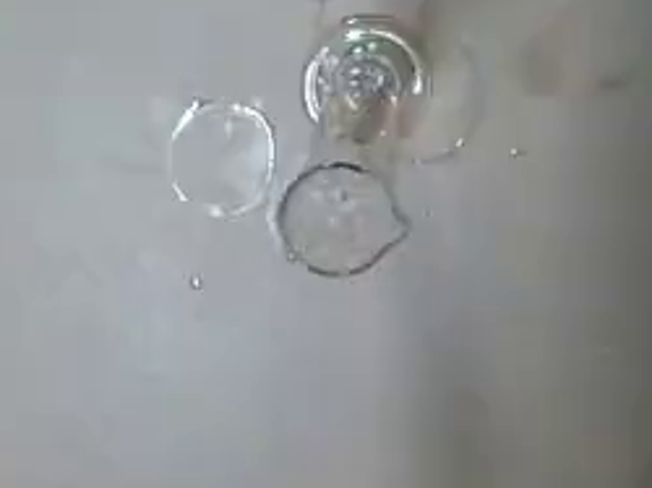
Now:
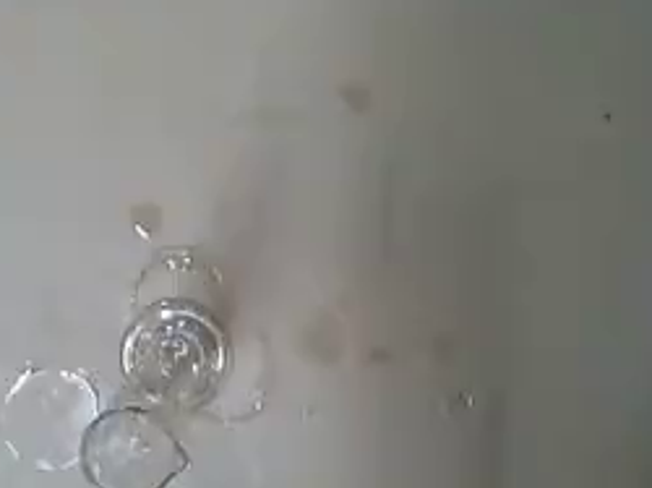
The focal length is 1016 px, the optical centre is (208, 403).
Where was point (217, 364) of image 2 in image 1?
[414, 92]
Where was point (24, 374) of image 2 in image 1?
[191, 109]
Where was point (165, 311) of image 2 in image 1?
[353, 31]
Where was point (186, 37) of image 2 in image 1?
out of view
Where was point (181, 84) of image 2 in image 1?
out of view
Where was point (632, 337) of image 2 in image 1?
out of view
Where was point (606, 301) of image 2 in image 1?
out of view
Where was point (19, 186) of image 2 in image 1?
out of view
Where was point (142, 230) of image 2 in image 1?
out of view
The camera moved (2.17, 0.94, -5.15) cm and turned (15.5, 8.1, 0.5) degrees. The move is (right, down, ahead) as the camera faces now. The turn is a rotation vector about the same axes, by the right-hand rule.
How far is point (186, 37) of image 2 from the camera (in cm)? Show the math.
In image 1: out of view, so can't triangulate
Estimated depth: about 51.9 cm
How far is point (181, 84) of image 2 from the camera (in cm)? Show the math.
In image 1: out of view, so can't triangulate
Estimated depth: about 52.3 cm
